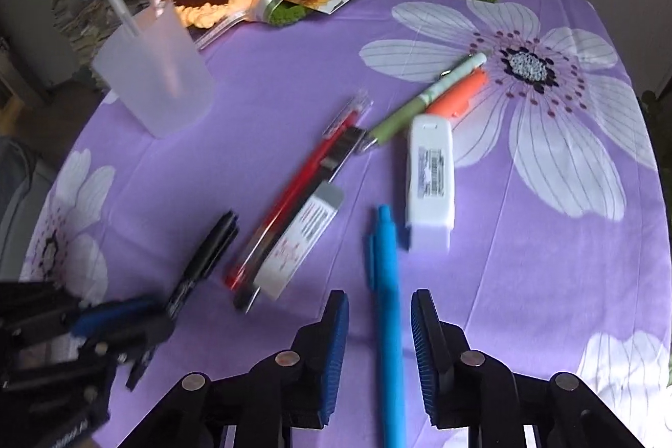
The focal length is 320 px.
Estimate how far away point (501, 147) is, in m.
0.18
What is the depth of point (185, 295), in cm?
15.2
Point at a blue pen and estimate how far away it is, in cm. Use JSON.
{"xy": [382, 261], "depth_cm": 15.0}
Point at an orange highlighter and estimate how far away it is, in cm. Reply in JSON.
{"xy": [453, 102], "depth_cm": 18.8}
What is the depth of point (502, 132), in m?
0.19
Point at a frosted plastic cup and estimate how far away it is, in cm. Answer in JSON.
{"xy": [158, 74], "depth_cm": 16.3}
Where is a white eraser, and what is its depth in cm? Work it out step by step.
Position in the image: (430, 171)
Edges: (407, 182), (453, 182)
Apparent size = 453 - 407 = 46 px
Actual size ~ 2.4 cm
Depth = focal length * actual size / apparent size = 320 * 2.4 / 46 = 16.7 cm
